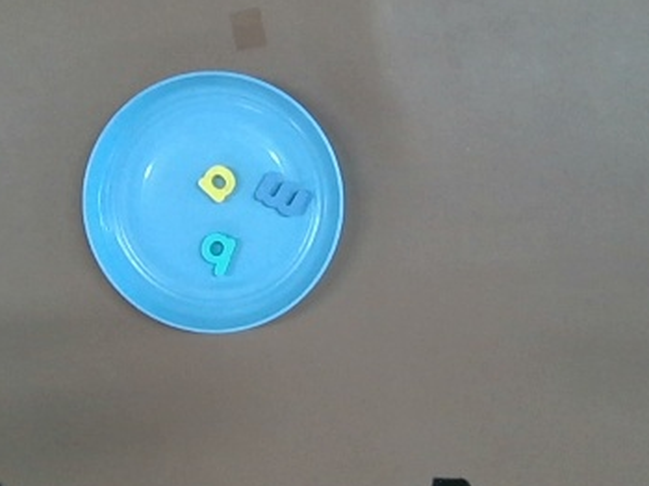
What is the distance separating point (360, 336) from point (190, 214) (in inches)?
6.55

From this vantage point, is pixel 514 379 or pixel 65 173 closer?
pixel 65 173

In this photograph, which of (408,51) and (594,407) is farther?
(594,407)

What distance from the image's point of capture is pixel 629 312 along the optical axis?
0.589m

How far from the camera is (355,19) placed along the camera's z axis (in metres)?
0.551

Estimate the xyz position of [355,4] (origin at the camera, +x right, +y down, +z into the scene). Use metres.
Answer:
(0.023, -0.183, 0.550)

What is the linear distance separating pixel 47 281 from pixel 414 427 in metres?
0.317

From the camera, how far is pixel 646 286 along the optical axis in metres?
0.588

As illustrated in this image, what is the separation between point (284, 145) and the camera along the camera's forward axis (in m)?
0.552

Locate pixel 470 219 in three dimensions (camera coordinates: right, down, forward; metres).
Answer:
(0.113, -0.019, 0.574)

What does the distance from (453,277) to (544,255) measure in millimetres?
73

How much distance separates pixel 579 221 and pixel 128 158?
0.354 m

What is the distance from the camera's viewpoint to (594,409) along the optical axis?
597 millimetres

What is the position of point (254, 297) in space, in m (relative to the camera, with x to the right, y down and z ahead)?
(-0.055, 0.042, 0.559)

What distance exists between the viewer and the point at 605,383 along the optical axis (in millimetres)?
595

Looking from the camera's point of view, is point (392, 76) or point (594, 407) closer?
point (392, 76)

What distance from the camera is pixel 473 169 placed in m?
0.570

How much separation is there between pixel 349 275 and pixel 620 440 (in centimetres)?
25.7

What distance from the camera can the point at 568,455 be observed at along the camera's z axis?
0.600 m

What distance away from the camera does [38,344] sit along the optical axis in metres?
0.565
